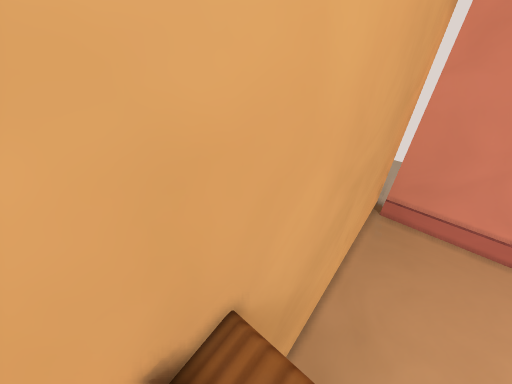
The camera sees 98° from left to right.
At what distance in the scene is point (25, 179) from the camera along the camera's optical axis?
0.083 meters

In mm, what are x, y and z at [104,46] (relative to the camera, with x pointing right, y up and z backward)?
(-59, 57, -87)

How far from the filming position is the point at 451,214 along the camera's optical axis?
116.0cm

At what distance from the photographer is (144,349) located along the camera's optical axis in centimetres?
17.6

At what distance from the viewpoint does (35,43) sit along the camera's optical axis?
2.86 inches

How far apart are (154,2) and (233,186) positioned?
0.122 m

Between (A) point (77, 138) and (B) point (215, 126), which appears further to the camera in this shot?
(B) point (215, 126)

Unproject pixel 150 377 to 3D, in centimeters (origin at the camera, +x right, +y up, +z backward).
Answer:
(-9.4, -16.6, -19.7)

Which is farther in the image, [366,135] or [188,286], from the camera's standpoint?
[366,135]

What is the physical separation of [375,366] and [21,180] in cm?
114.3

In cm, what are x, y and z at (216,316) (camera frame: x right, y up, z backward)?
(-4.5, -14.3, -25.4)

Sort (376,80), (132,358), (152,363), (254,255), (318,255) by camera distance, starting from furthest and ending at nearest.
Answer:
(318,255), (376,80), (254,255), (152,363), (132,358)

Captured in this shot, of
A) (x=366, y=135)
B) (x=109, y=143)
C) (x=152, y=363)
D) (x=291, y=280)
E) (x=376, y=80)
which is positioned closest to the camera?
(x=109, y=143)

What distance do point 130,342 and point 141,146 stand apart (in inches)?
5.70

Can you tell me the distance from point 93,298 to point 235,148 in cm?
12.8

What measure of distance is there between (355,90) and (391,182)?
1.580 metres

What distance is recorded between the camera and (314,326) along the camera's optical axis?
953 millimetres

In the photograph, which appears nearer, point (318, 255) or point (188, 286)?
point (188, 286)

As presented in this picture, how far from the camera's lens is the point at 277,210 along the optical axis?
0.275m

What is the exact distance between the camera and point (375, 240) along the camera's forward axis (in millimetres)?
1269

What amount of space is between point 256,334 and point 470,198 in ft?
4.335

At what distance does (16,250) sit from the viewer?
8.9cm

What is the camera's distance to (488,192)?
3.316 feet
